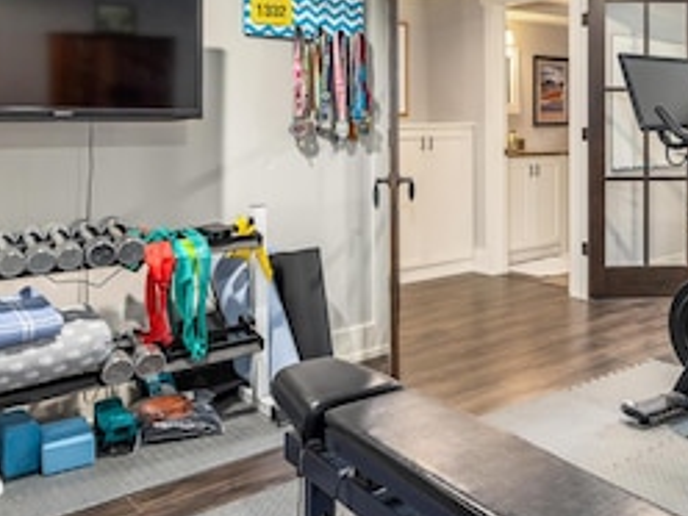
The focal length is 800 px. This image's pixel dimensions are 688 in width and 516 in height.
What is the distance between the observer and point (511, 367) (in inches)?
155

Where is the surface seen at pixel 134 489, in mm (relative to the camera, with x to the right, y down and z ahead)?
(-642, 729, 2928)

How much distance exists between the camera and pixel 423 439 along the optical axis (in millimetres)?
1892

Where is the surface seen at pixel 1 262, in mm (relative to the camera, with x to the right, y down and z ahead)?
(-1056, -13, 2845)

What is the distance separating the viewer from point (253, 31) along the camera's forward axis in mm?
3625

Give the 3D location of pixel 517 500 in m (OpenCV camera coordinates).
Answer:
(0.34, 0.46, 1.58)

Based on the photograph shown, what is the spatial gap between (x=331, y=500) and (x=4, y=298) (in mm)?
1612

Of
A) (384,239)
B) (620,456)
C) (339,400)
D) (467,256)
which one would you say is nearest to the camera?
(339,400)

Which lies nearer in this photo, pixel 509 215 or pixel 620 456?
pixel 620 456

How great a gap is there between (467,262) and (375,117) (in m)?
2.68

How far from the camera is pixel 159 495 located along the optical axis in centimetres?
287

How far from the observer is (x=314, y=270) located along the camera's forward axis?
151 inches

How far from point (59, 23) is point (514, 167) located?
4209 millimetres

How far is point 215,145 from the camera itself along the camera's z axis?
3.62 meters

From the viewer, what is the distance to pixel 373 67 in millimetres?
3952

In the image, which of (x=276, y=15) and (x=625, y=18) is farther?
(x=625, y=18)

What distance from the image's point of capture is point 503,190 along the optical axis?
6.29m

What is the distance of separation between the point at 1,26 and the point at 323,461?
1867 mm

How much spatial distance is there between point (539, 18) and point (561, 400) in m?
4.20

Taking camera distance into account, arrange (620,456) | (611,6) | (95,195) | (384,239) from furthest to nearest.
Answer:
(611,6)
(384,239)
(95,195)
(620,456)

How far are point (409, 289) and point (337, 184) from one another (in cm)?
202

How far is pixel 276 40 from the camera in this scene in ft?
12.1
